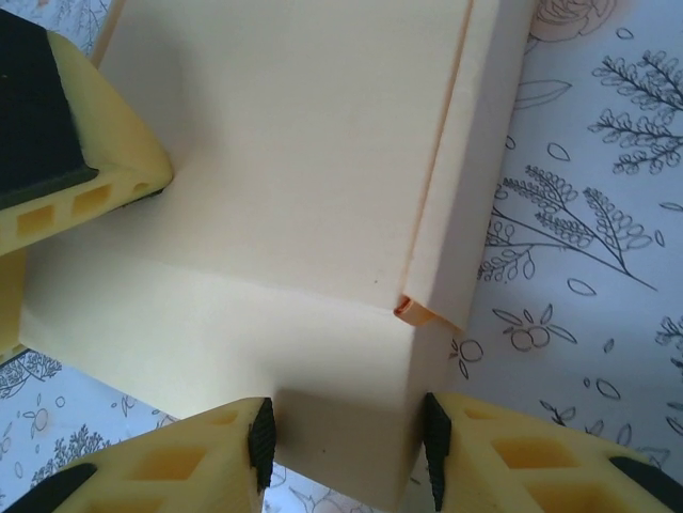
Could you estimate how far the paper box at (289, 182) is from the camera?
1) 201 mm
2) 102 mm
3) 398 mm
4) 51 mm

2)

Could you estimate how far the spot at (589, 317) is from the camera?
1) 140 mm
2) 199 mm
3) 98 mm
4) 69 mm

3)

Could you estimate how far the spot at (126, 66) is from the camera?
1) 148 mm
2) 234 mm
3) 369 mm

1)

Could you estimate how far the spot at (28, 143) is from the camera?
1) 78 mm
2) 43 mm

1)

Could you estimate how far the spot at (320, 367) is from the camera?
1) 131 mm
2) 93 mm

2)

